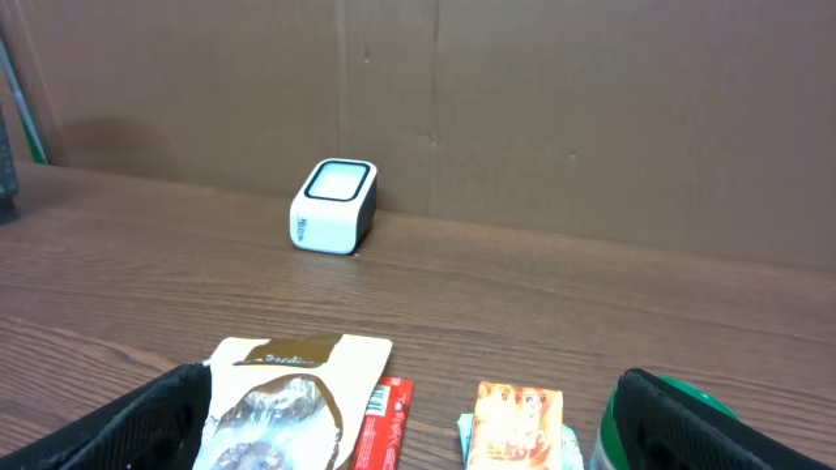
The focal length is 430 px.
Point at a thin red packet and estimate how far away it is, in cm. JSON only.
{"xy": [387, 393], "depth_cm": 31.6}
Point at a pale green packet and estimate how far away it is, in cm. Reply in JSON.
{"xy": [570, 448], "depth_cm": 23.5}
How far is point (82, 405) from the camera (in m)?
0.313
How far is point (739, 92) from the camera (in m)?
0.480
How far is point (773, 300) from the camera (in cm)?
46.4
